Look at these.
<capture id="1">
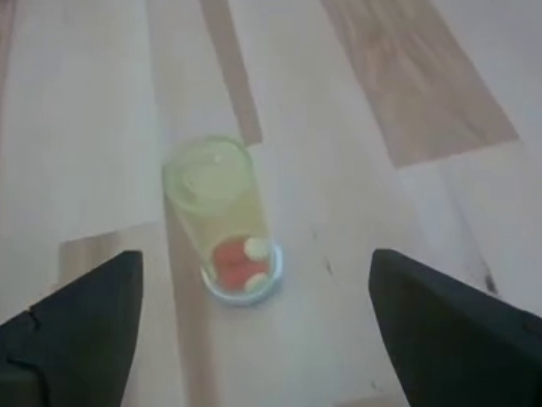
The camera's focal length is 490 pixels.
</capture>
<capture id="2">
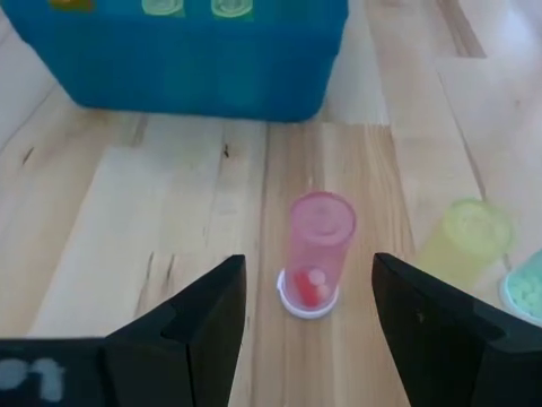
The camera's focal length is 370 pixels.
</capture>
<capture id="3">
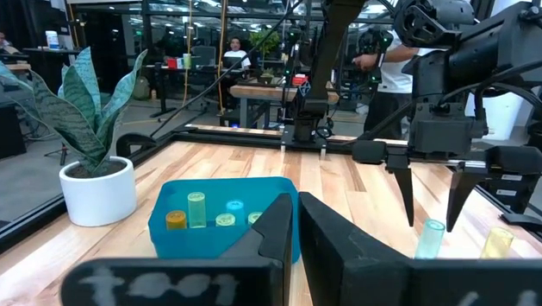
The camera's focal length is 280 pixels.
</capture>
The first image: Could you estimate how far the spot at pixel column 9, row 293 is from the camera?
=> Maybe 17.1 centimeters.
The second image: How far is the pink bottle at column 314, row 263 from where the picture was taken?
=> The pink bottle at column 314, row 263 sits about 13.0 centimeters away.
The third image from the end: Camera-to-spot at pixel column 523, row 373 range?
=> Roughly 6.6 centimeters from the viewpoint.
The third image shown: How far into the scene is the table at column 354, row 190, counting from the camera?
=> About 55.3 centimeters from the camera.
